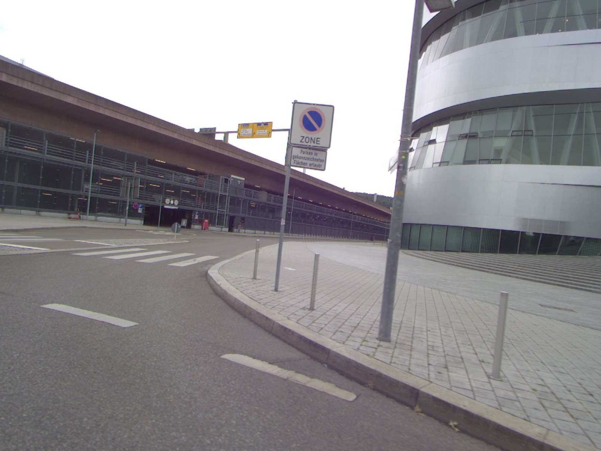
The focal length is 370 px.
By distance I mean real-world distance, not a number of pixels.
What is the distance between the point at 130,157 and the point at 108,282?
43.6 metres

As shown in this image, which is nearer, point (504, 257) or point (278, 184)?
point (504, 257)

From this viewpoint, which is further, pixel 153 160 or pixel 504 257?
pixel 153 160

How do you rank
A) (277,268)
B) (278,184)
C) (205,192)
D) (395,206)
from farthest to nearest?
(278,184), (205,192), (277,268), (395,206)

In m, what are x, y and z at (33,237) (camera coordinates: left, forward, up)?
(10.89, 15.32, -0.49)

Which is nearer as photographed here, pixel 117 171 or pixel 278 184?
pixel 117 171

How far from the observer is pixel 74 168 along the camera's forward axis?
34614 mm

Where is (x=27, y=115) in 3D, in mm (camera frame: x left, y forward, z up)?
(25300, 35076, 9827)

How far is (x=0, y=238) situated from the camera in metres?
13.9

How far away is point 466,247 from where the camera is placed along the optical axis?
47014 mm

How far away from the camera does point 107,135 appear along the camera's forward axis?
138 ft

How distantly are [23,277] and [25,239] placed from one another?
8.59m

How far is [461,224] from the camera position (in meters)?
47.5

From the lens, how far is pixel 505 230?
1752 inches

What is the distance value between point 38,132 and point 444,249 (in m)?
47.8

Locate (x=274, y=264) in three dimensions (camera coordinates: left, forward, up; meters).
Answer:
(1.02, 14.17, -1.42)

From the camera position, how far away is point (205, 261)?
1295cm

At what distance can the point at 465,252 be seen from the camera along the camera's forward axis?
4697 cm

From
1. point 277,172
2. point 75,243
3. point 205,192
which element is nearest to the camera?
point 75,243

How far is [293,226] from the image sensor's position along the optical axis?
67.3m

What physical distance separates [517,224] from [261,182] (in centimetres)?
4078

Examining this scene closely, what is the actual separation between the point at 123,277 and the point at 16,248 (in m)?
5.58

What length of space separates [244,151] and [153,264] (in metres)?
46.6
